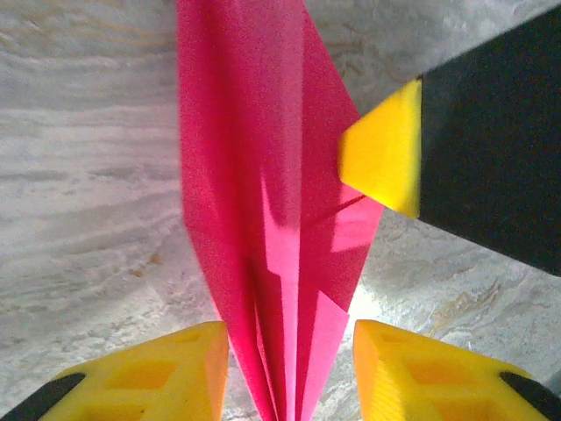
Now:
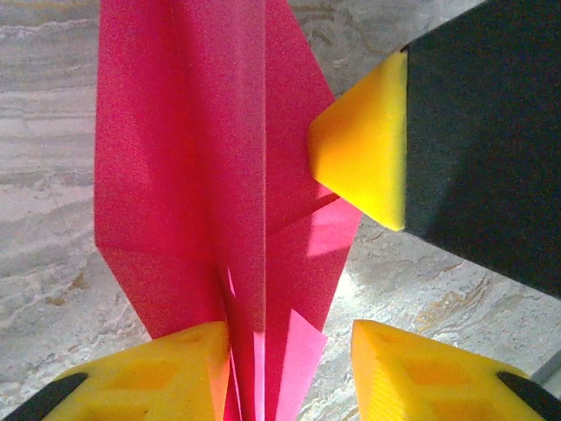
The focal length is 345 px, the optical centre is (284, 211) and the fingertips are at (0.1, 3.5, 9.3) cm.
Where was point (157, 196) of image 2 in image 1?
[219, 192]
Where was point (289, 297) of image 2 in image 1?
[318, 281]
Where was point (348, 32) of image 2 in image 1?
[374, 64]
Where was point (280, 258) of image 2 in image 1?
[312, 247]
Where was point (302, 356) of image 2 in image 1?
[329, 334]
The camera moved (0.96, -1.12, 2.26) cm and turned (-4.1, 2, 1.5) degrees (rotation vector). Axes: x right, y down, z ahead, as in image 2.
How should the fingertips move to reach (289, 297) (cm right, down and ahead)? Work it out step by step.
Same point in image 1: (318, 281)
Lens distortion: small
With the camera's turn undone = (318, 281) rotated by (4.1, -2, -1.5) degrees = (307, 255)
Shift in y = 255 − 297 = -42 px
Pixels from centre = 255 − 211 = 44 px
Depth = (focal length × move down − pixels from centre × move ahead) ÷ shift = (345 × (-1.12) − 44 × 2.26) ÷ (-42) = (-386.4 − 99.44) ÷ (-42) = -485.84 ÷ (-42) = 11.6 cm
Right of the camera = (x − centre x) × depth ÷ focal length = (289 − 284) × 11.6 ÷ 345 = 0.2 cm
Down from the camera = (y − centre y) × depth ÷ focal length = (297 − 211) × 11.6 ÷ 345 = 2.9 cm
From the fingertips = (right, down, depth) − fingertips = (0.2, 2.9, 11.6) − (0.1, 3.5, 9.3) = (0.1, -0.6, 2.3) cm
Is that point where the fingertips would close? no
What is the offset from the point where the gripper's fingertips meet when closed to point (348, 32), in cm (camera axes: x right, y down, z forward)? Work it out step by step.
Same point in image 1: (374, 64)
Lens distortion: small
With the camera's turn undone = (374, 64) rotated by (4.1, -2, -1.5) degrees = (360, 33)
Shift in x = 360 − 348 = 12 px
Pixels from centre = 360 − 284 = 76 px
Depth = (focal length × move right − pixels from centre × move ahead) ÷ shift = (345 × 0.96 − 76 × 2.26) ÷ 12 = (331.2 − 171.76) ÷ 12 = 159.44 ÷ 12 = 13.3 cm
Right of the camera = (x − centre x) × depth ÷ focal length = (348 − 284) × 13.3 ÷ 345 = 2.5 cm
Down from the camera = (y − centre y) × depth ÷ focal length = (32 − 211) × 13.3 ÷ 345 = -6.9 cm
From the fingertips = (right, down, depth) − fingertips = (2.5, -6.9, 13.3) − (0.1, 3.5, 9.3) = (2.4, -10.4, 4.0) cm
Is that point where the fingertips would close? no
